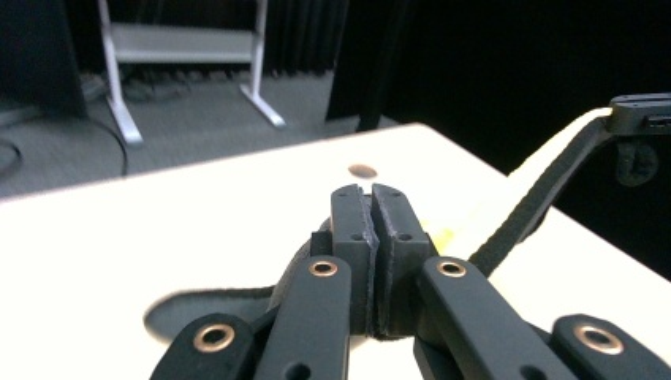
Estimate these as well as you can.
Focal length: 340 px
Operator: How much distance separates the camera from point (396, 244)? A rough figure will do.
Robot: Estimated at 8 centimetres.
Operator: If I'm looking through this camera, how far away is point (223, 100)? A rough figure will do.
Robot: About 216 centimetres.
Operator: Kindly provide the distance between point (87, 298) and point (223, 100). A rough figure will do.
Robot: Roughly 207 centimetres in a straight line.
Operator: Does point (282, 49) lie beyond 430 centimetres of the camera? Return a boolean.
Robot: False
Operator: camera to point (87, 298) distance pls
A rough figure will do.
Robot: 27 centimetres, roughly.
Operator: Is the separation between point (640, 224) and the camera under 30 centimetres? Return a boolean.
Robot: False
